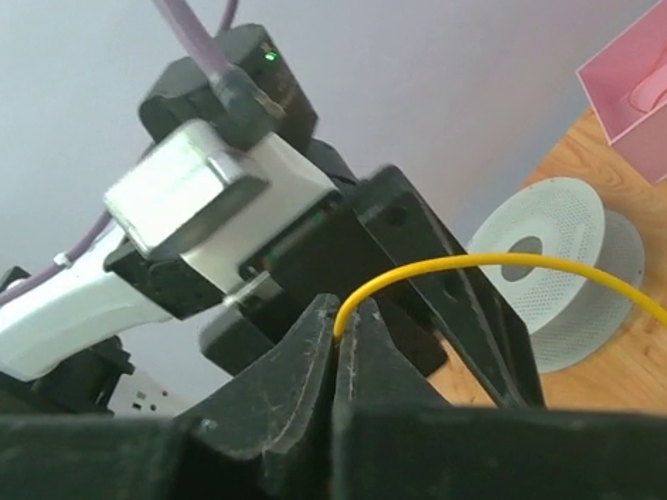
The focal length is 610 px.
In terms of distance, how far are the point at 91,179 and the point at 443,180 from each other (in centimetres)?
46.1

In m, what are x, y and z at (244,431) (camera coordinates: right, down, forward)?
(-0.010, 0.021, 0.070)

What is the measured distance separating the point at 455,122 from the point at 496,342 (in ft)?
2.02

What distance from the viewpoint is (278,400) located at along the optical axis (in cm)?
8.3

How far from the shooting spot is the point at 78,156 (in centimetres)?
75.6

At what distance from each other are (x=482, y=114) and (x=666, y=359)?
0.42 m

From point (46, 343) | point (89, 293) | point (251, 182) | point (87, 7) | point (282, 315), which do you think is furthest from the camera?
point (87, 7)

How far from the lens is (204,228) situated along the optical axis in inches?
8.19

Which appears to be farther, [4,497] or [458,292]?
[458,292]

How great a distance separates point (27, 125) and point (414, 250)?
0.67 m

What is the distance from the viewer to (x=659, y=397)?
0.49m

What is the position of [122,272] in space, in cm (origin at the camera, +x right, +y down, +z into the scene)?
(-11.8, 1.3, 34.8)

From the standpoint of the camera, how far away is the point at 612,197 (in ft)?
2.14

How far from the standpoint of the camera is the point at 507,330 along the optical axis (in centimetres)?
24.9

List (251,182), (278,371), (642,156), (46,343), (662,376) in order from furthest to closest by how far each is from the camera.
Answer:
(642,156) > (662,376) > (46,343) > (251,182) > (278,371)

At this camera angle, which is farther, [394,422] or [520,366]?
[520,366]

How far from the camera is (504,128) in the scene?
0.82m

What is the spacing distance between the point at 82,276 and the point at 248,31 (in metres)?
0.20

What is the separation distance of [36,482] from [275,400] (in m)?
0.05

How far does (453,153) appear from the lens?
0.82 metres

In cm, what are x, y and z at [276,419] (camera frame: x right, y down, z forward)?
(-0.7, 2.1, 7.6)

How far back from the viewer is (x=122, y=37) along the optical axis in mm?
707

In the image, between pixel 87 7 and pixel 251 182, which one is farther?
pixel 87 7
